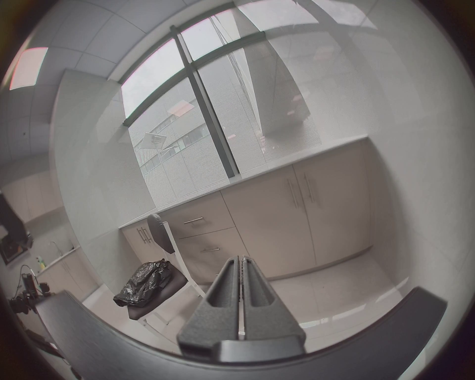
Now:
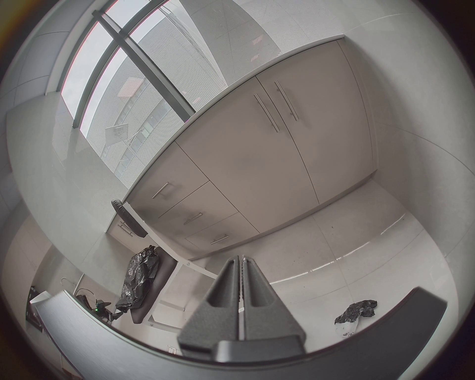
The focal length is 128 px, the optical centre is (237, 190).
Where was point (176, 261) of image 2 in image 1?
[186, 280]
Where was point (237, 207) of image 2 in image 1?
[249, 253]
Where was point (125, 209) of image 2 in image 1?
[164, 228]
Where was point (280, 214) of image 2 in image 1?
[282, 267]
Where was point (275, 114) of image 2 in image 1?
[298, 194]
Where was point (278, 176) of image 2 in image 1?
[288, 237]
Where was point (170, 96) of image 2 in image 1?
[219, 142]
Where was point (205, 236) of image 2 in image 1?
[213, 267]
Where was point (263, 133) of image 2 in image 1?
[286, 205]
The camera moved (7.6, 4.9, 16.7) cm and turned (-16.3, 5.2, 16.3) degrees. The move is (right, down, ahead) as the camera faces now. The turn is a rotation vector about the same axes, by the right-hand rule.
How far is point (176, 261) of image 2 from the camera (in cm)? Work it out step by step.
Same point in image 1: (186, 280)
Lens distortion: too large to triangulate
Estimated depth ≈ 50.3 cm
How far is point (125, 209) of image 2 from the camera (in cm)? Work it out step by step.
Same point in image 1: (164, 228)
Lens distortion: too large to triangulate
Estimated depth ≈ 38.9 cm
